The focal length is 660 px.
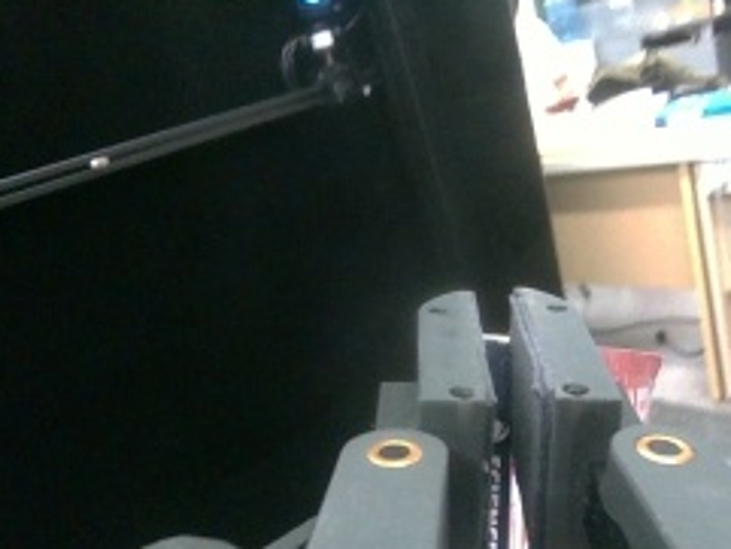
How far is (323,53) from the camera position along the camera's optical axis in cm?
137.4

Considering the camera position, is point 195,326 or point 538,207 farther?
point 538,207

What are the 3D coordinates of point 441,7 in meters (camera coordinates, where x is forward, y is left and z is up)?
(1.352, -0.157, 0.542)

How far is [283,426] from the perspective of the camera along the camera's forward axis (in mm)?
1423

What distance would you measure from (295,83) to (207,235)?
362 millimetres

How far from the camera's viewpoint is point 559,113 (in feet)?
6.527

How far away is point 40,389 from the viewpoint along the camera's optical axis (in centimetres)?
112.3

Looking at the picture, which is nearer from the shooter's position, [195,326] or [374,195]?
[195,326]

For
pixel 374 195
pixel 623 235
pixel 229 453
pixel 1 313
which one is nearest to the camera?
pixel 1 313

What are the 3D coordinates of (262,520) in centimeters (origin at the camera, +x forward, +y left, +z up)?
(141.4, 21.7, -52.5)

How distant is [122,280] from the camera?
119.1 cm

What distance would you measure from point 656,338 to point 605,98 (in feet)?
2.661

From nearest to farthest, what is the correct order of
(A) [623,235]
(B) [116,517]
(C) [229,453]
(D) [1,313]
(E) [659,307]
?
(D) [1,313] < (B) [116,517] < (C) [229,453] < (A) [623,235] < (E) [659,307]

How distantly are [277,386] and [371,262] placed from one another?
350 millimetres

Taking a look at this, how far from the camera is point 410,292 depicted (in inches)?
62.76

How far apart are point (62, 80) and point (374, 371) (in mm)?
858

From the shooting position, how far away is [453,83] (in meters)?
1.400

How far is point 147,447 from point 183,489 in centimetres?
11.9

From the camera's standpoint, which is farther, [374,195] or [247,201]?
[374,195]

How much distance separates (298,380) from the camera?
4.710 ft

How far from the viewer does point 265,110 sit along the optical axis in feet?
4.324

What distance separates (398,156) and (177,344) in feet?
2.121

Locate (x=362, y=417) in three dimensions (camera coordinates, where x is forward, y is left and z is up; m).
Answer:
(1.552, 0.004, -0.336)
